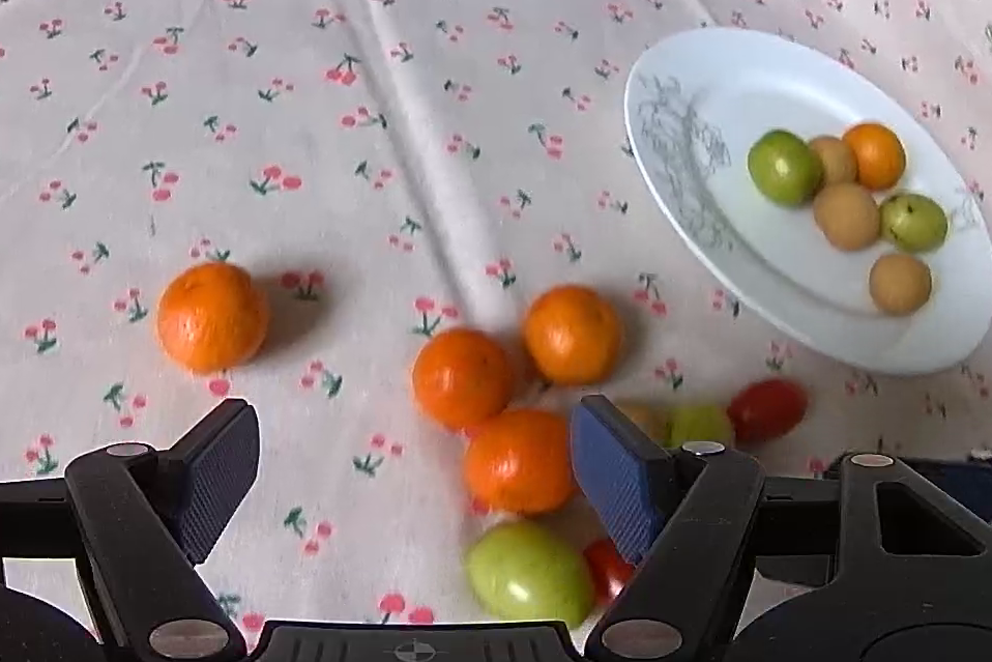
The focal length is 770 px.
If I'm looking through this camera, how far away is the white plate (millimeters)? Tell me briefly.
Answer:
Depth: 344mm.
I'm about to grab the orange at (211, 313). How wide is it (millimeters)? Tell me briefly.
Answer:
Looks like 33mm.
